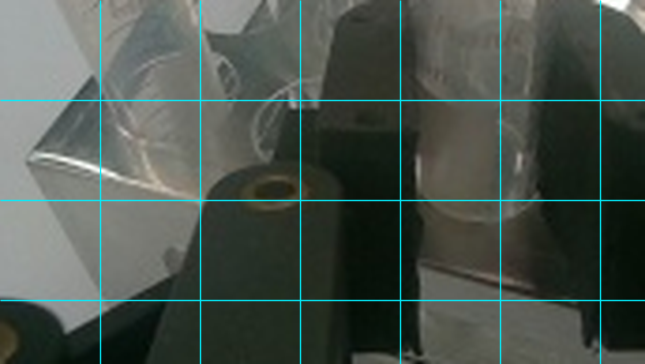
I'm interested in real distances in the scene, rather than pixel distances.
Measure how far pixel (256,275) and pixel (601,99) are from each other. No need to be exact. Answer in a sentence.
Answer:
The actual distance between pixel (256,275) and pixel (601,99) is close to 4 cm.
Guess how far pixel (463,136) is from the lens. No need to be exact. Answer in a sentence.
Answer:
The image puts pixel (463,136) at a depth of 9 cm.
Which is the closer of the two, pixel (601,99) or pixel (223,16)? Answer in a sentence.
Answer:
Of pixel (601,99) and pixel (223,16), the camera is closer to pixel (601,99).
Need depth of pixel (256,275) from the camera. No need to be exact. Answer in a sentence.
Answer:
From the lens, pixel (256,275) is about 6 cm away.
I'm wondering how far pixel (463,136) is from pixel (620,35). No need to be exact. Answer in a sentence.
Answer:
The 3D distance between pixel (620,35) and pixel (463,136) comes to 2 cm.
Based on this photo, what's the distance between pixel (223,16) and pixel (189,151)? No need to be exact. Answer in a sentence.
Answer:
The distance separating pixel (223,16) and pixel (189,151) is roughly 3 cm.
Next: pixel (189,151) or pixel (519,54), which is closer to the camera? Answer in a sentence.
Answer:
Of pixel (189,151) and pixel (519,54), nearest the camera position is pixel (519,54).
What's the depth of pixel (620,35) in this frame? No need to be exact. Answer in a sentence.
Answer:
The distance between the camera and pixel (620,35) comes out to 9 cm.
